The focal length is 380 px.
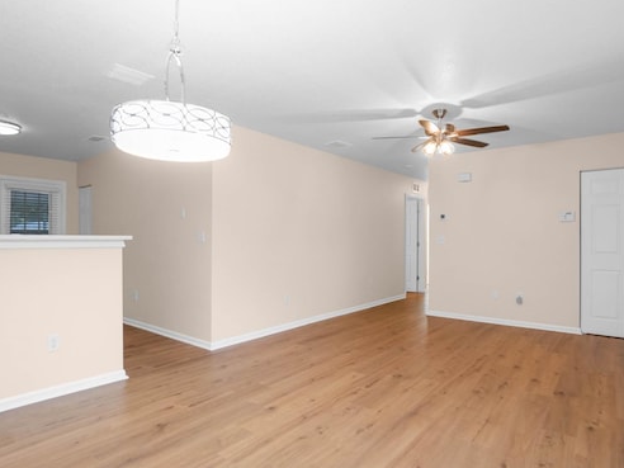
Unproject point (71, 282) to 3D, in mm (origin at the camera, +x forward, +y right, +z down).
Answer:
(3074, -1902, 383)

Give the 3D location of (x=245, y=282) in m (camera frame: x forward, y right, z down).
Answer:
(4.48, -0.77, 0.57)

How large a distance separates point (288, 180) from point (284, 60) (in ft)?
7.72

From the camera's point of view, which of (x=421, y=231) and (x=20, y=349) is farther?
(x=421, y=231)

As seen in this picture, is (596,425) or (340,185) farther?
(340,185)

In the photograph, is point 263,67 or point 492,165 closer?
point 263,67

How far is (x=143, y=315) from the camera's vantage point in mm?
5094

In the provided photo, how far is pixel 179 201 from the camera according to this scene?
4.56m

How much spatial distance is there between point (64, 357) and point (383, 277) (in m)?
5.02

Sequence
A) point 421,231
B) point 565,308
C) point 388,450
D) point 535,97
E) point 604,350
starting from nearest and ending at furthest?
point 388,450 → point 535,97 → point 604,350 → point 565,308 → point 421,231

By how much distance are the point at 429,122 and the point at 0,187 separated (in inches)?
243

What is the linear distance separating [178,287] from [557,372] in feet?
13.2

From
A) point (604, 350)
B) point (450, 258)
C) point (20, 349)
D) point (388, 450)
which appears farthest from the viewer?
point (450, 258)

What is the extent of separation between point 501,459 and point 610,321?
3.60 metres

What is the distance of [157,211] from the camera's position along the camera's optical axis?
4.88 metres

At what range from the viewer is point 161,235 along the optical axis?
4.83 metres

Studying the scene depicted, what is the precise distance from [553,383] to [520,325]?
2.11m

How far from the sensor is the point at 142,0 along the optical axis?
2098 mm

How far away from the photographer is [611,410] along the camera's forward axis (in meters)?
2.61

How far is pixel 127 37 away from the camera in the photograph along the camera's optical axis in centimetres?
249

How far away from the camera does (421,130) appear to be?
4.38 meters

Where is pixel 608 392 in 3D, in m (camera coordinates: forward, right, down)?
(2.91, 2.32, 1.24)

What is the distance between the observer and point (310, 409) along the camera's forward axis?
268 centimetres
